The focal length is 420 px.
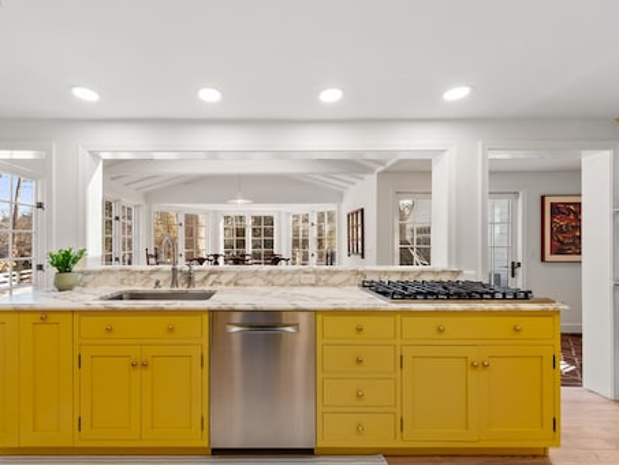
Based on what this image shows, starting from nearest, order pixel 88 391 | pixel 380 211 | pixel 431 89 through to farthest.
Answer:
pixel 88 391 < pixel 431 89 < pixel 380 211

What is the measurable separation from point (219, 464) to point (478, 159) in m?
2.65

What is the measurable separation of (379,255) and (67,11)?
178 inches

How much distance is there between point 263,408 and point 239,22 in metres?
1.89

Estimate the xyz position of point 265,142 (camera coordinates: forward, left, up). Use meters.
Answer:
(3.07, 0.33, 0.65)

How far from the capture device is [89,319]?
7.00 feet

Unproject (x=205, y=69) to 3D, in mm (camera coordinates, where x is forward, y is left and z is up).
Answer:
(2223, 559, 869)

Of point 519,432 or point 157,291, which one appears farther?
point 157,291

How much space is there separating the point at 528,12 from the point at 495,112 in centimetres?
132

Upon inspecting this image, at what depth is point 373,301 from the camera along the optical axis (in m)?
2.40

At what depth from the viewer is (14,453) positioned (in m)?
2.13

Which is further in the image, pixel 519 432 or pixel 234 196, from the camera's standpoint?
pixel 234 196

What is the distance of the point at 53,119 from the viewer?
2.89 m

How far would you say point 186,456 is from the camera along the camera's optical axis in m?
2.22

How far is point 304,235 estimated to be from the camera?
29.0 feet

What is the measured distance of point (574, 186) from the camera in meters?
5.86

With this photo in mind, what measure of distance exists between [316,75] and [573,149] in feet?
6.94

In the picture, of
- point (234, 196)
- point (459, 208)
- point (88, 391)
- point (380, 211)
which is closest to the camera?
point (88, 391)

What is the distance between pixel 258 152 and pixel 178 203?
5.31 m

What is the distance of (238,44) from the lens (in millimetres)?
1978

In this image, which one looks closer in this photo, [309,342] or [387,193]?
[309,342]

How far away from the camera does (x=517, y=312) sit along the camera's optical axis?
92.5 inches

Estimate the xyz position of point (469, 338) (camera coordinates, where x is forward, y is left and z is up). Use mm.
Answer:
(2322, -838, -564)
